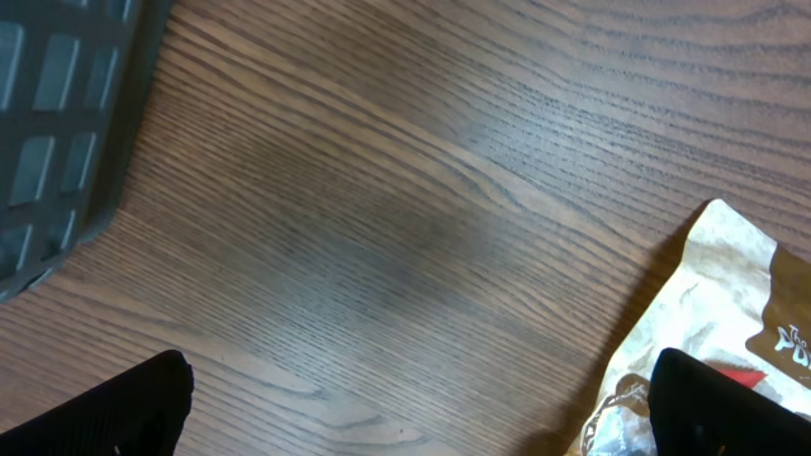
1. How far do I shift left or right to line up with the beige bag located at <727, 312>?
15.0 centimeters to the right.
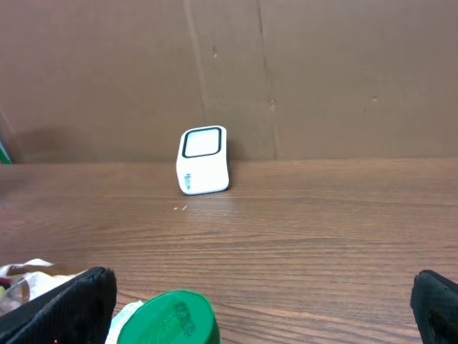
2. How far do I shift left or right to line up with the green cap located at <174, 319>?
6.5 centimeters to the left.
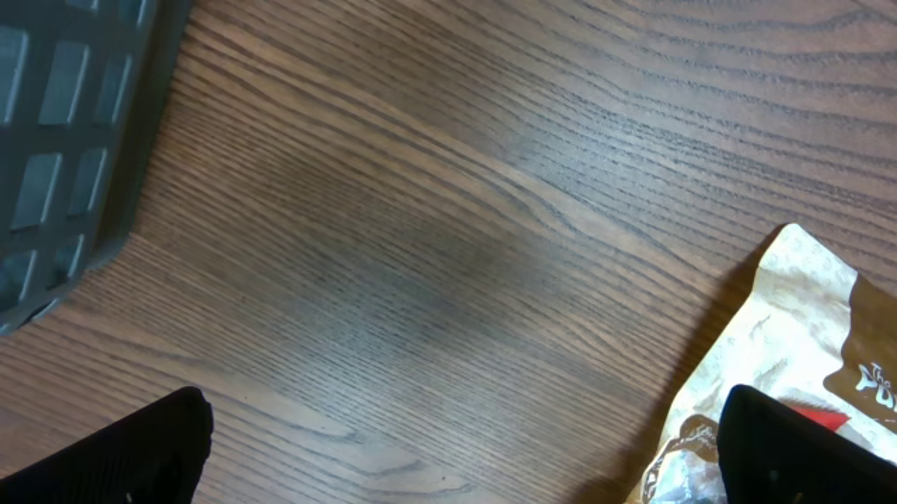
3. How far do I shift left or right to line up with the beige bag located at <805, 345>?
15.4 centimeters to the right.
